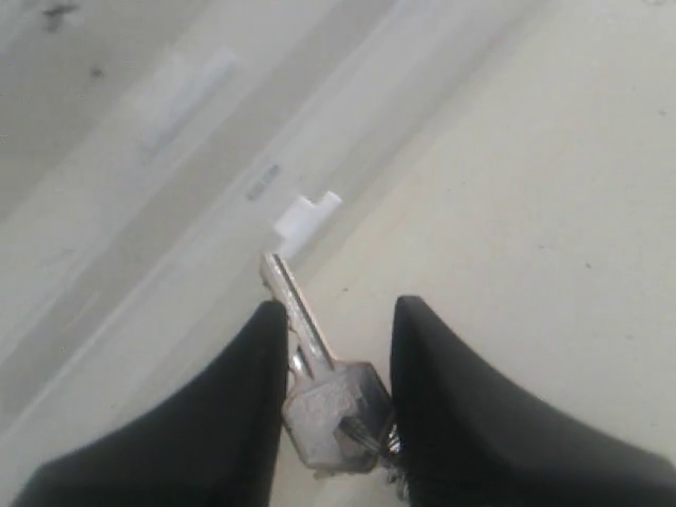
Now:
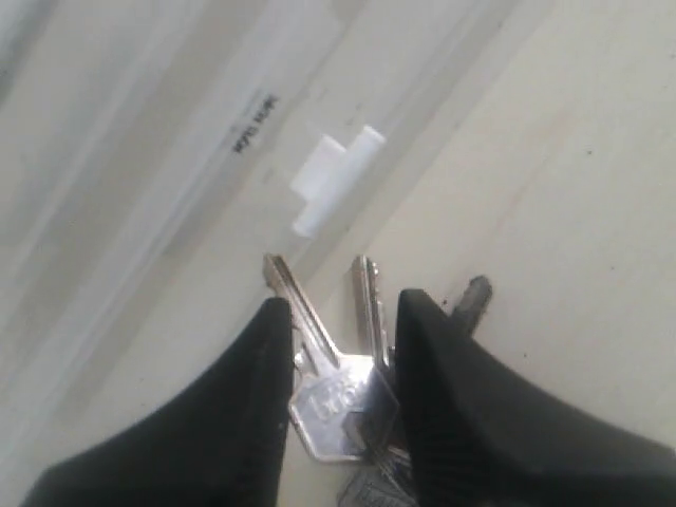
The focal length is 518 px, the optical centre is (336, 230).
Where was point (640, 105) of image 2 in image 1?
[473, 163]
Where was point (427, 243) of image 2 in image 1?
[342, 248]
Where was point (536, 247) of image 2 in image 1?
[412, 249]
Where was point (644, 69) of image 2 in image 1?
[475, 142]
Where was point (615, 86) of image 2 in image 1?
[459, 151]
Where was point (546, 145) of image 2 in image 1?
[419, 185]
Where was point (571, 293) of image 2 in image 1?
[434, 277]
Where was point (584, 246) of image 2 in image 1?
[441, 248]
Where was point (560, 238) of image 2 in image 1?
[427, 243]
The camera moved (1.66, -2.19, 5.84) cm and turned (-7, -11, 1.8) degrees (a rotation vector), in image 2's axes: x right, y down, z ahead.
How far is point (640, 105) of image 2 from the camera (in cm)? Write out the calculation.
Same point in image 1: (473, 163)
Lens distortion: small
Without the rotation = (473, 163) rotated by (7, 11, -1.8) degrees = (588, 83)
Parallax in x = 588 − 640 = -52 px
Pixels from centre = 588 − 336 = 252 px
Depth = (focal length × move right − pixels from centre × move ahead) / parallax = (518 × 1.66 − 252 × 5.84) / (-52) = (859.88 − 1471.68) / (-52) = -611.8 / (-52) = 11.8 cm
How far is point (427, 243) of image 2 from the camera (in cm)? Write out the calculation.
Same point in image 1: (342, 248)
Lens distortion: small
Without the rotation = (342, 248) rotated by (7, 11, -1.8) degrees = (443, 182)
Parallax in y = 182 − 243 = -61 px
Pixels from centre = 182 − 230 = -48 px
Depth = (focal length × move down − pixels from centre × move ahead) / parallax = (518 × (-2.19) − (-48) × 5.84) / (-61) = (-1134.42 − (-280.32)) / (-61) = -854.1 / (-61) = 14.0 cm
